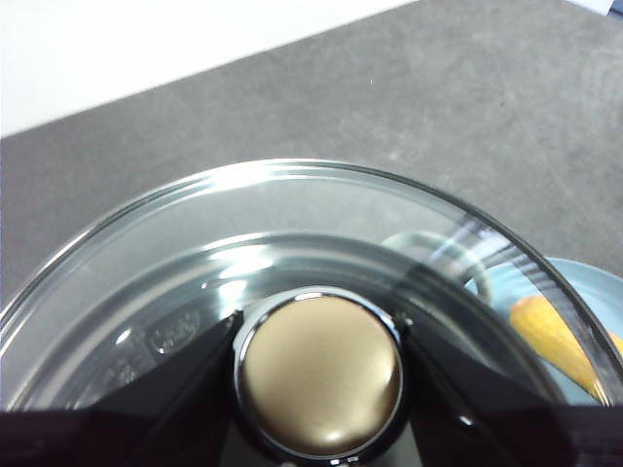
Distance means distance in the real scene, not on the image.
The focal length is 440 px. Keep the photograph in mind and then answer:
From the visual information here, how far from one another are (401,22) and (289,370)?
733mm

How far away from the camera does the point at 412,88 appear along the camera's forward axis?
1.942ft

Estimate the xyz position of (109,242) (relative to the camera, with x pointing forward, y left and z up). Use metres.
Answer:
(0.179, 0.084, -0.003)

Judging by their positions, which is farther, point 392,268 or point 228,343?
point 392,268

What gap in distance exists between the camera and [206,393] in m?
0.096

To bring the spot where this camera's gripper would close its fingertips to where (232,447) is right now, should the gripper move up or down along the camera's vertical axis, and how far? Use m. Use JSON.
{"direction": "down", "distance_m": 0.025}

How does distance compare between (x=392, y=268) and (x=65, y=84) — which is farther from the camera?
(x=65, y=84)

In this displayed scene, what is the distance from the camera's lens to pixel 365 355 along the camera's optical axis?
0.099m

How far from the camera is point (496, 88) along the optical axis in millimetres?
597

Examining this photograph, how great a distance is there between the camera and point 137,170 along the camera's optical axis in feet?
1.553

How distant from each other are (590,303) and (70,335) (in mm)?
388

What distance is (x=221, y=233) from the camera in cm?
18.7

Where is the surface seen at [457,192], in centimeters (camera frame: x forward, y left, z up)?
(46.9, -14.7, 4.5)

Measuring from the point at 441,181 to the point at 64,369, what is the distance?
40.7 centimetres

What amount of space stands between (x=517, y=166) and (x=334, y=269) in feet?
1.286

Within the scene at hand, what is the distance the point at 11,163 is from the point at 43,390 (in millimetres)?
427

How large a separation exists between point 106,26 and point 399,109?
0.354 m

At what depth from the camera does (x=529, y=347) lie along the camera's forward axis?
16.3 cm

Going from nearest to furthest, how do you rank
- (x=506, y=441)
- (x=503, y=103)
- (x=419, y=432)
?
(x=506, y=441), (x=419, y=432), (x=503, y=103)

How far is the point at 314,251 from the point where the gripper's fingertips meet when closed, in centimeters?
5.6

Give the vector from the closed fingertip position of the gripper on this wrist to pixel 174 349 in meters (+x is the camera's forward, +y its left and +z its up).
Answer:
(0.029, 0.052, -0.015)

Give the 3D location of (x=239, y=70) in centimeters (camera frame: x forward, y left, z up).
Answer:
(61.1, 10.8, 22.6)

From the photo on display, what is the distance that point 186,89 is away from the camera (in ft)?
1.893

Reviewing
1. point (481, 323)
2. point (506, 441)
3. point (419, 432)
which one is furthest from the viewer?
point (481, 323)

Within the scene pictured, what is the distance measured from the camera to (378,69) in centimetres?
62.1

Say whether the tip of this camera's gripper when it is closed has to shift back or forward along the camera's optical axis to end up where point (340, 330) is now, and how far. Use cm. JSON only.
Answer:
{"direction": "back", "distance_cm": 3.1}

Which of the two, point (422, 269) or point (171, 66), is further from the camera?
point (171, 66)
